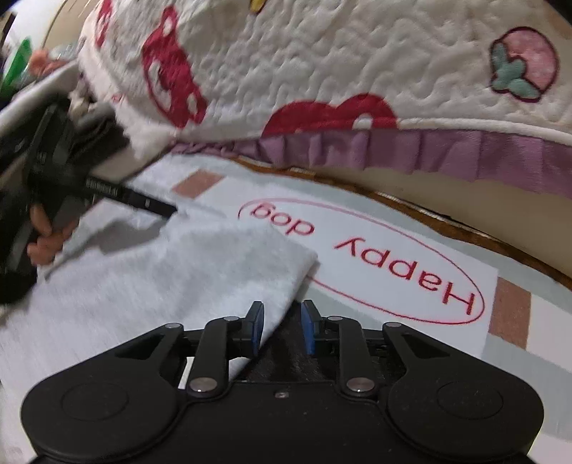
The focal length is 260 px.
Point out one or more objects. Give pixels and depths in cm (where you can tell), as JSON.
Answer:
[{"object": "white quilted cover", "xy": [358, 64], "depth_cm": 20.0}, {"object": "purple frill", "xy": [429, 154], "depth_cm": 21.0}, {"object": "clothing", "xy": [161, 271]}]

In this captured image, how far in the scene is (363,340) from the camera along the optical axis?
78 mm

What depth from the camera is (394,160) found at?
0.241 metres

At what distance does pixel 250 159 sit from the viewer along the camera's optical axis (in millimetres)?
384

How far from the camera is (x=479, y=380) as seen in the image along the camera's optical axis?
0.048 m

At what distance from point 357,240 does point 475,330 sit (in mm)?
136

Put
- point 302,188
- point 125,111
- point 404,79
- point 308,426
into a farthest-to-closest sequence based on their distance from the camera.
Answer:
point 125,111, point 302,188, point 404,79, point 308,426

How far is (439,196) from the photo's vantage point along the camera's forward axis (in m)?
0.234

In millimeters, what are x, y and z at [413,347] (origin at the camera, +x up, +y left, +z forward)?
(-33, -43, 74)

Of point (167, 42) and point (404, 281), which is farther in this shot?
point (167, 42)

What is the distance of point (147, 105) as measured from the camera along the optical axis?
486mm

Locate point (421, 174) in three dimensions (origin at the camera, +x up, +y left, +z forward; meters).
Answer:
(0.072, -0.141, 0.232)

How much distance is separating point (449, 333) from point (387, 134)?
18.9cm

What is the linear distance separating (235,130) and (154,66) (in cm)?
24.7

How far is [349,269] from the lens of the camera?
0.220m

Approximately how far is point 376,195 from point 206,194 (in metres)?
0.212

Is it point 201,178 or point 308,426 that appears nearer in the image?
point 308,426

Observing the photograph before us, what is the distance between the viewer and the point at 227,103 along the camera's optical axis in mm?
340
